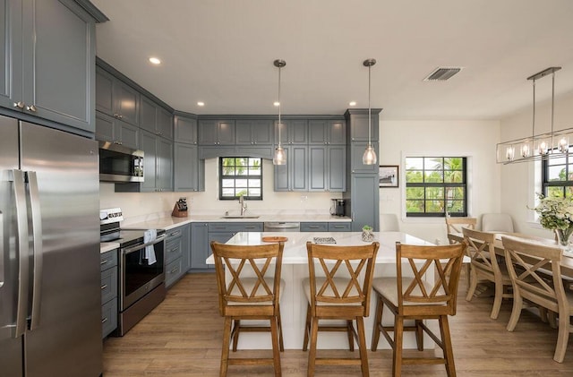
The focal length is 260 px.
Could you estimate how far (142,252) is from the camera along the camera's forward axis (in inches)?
108

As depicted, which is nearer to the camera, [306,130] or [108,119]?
[108,119]

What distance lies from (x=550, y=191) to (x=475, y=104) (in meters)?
1.87

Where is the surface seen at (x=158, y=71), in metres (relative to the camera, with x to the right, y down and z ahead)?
(-1.44, -1.33, 2.89)

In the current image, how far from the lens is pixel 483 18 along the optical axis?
2006mm

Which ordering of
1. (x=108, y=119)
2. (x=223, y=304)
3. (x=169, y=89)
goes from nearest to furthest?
(x=223, y=304) → (x=108, y=119) → (x=169, y=89)

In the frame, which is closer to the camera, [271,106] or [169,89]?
[169,89]

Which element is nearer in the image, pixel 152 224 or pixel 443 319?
pixel 443 319

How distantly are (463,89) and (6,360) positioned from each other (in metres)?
4.82

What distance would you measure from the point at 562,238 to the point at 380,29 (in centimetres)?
305

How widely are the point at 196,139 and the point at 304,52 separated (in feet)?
9.18

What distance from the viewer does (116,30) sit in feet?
7.07

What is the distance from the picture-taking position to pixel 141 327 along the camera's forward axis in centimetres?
260

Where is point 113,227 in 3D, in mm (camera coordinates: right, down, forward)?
(-1927, 438, 2848)

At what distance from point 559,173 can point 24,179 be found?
6.20 meters

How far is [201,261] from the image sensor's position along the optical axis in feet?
14.0

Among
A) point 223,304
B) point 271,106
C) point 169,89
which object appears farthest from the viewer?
point 271,106

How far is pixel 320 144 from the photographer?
457cm

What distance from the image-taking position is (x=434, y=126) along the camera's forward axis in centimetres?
498

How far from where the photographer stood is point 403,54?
2.53m

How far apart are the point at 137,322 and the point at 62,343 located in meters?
1.27

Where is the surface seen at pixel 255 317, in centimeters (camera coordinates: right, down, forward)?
(-21, 90, 178)

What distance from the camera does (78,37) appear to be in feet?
5.82
